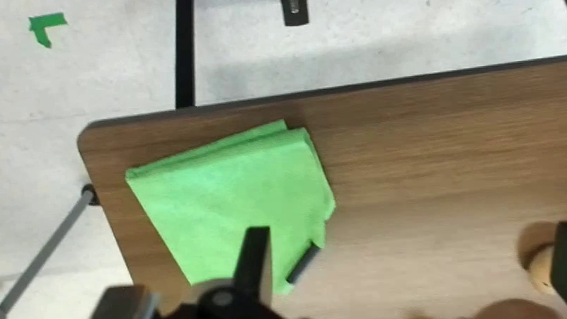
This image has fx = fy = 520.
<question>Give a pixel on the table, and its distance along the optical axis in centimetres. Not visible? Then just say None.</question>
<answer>439,143, 42 cm</answer>
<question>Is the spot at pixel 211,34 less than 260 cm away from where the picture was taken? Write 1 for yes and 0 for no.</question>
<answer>1</answer>
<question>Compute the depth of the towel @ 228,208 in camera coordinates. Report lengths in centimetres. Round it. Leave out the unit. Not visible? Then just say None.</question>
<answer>45</answer>
